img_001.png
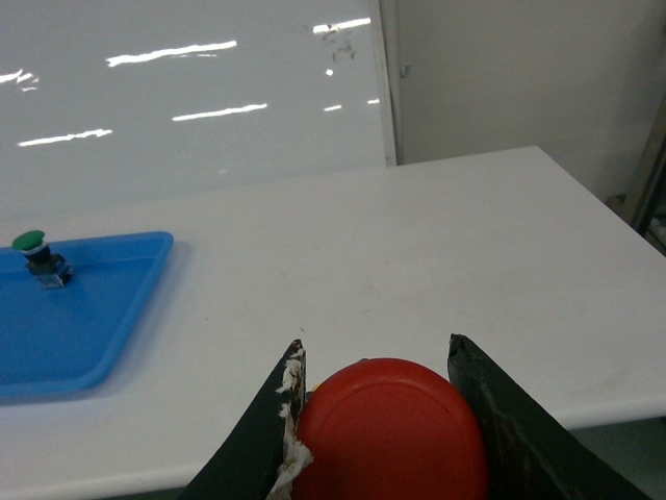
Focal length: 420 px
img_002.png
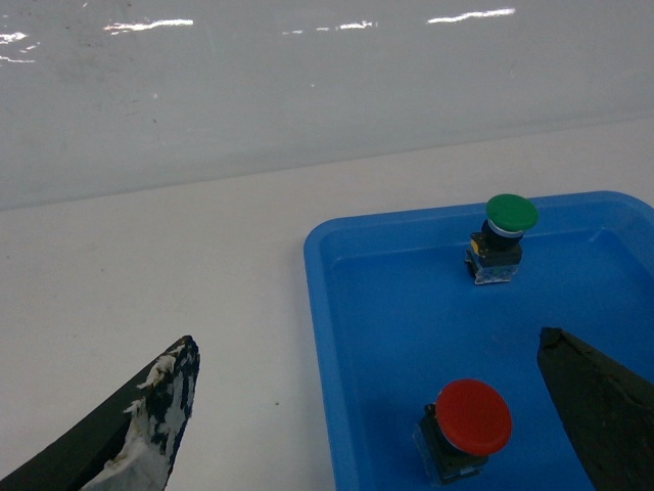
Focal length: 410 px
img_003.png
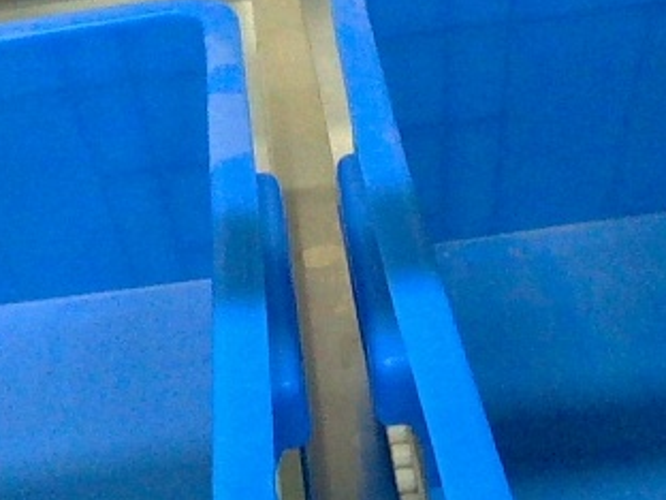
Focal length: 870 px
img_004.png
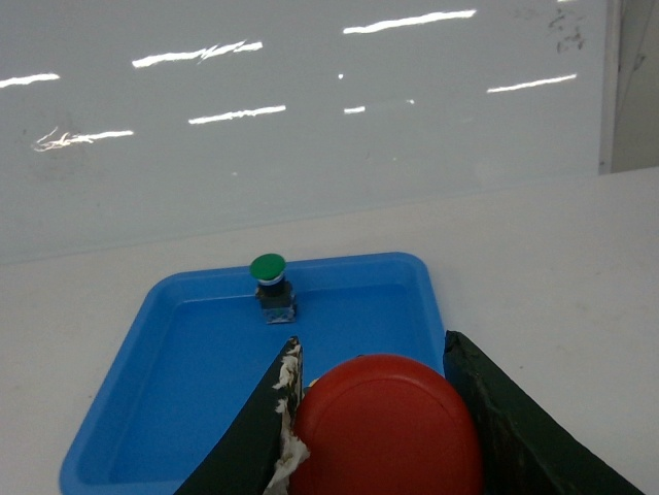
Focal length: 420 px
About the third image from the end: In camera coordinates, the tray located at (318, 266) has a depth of 331mm.
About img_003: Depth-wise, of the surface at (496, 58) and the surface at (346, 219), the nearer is the surface at (346, 219).
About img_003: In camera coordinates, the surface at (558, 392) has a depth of 412mm.
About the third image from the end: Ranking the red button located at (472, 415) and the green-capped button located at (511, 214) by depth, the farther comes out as the green-capped button.
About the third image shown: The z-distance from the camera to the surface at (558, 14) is 400mm.
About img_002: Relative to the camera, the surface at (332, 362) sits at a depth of 275mm.
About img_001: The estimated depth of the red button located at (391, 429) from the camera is 78mm.
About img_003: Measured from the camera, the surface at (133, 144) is 416mm away.
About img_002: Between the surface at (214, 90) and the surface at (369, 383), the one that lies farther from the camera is the surface at (214, 90).
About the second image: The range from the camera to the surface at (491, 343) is 318mm.
